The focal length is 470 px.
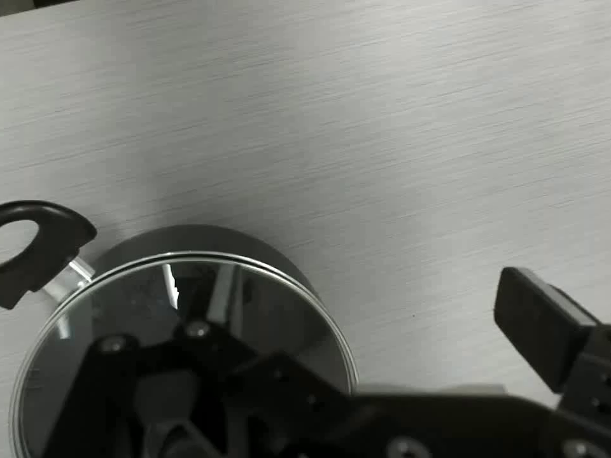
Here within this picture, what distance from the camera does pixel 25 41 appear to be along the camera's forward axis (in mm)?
347

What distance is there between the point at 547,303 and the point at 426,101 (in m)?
0.325

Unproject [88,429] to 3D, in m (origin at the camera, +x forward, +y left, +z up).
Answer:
(0.084, 0.040, -0.037)

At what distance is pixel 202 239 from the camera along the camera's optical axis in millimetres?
353

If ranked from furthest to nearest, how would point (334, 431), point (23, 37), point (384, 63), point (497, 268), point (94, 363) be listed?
point (497, 268), point (384, 63), point (23, 37), point (94, 363), point (334, 431)

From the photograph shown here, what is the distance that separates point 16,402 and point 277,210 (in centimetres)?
24.8

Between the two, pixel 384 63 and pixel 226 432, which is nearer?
pixel 226 432

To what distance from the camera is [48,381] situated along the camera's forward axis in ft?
1.030

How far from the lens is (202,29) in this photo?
372mm

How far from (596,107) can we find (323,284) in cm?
31.2

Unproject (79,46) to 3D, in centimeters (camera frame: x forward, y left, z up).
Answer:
(35.6, 17.6, 14.3)

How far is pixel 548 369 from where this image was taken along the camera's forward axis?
13.6cm

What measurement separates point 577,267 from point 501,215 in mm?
115

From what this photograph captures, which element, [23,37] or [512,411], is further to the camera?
[23,37]

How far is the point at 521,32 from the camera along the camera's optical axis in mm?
428

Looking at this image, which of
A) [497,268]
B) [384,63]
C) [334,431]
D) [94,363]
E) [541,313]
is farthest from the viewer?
[497,268]

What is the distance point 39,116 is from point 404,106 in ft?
1.010

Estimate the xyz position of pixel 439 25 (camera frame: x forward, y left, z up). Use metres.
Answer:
(0.411, -0.115, 0.176)

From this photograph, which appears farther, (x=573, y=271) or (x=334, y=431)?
(x=573, y=271)

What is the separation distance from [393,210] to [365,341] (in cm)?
14.0

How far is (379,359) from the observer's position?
492mm

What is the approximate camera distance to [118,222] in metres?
0.398

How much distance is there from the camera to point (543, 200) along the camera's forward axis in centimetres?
48.1
